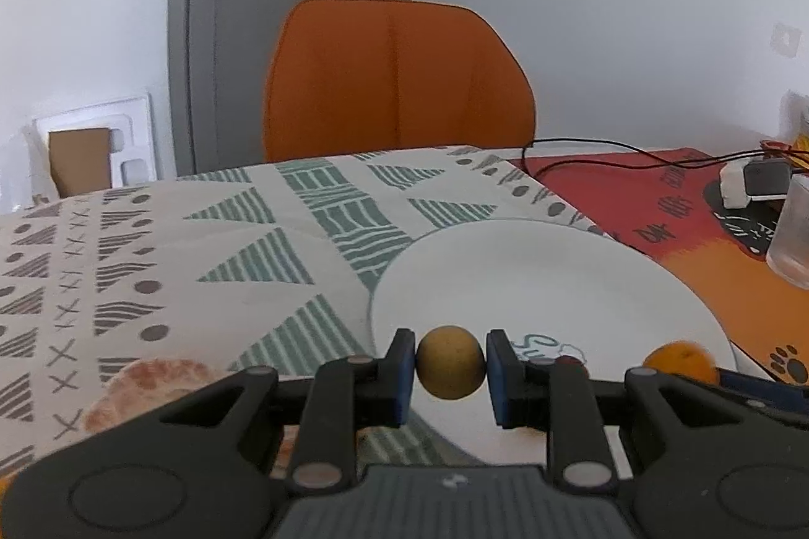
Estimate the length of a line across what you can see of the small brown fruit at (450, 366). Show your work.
True size ≈ 2.2 cm
Endpoints: (450, 325), (450, 400)
Size in the image = 400 - 325 = 75 px
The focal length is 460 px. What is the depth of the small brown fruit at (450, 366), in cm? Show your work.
Distance from the camera = focal length · true size / size in the image = 460 · 2.2 / 75 = 13.5 cm
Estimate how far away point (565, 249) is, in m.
0.31
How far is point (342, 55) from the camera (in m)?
0.66
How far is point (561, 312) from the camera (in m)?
0.29
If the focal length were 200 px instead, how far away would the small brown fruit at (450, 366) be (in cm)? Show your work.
Distance from the camera = focal length · true size / size in the image = 200 · 2.2 / 75 = 5.9 cm
